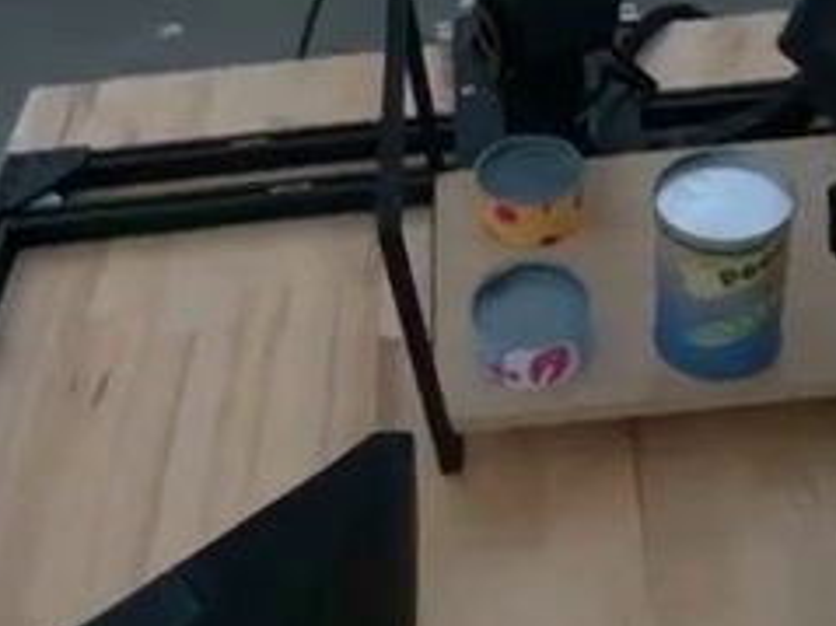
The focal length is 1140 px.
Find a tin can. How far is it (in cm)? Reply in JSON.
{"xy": [529, 173], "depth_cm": 66.0}
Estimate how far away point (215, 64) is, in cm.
242.8
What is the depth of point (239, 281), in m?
0.72
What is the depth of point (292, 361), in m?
0.67
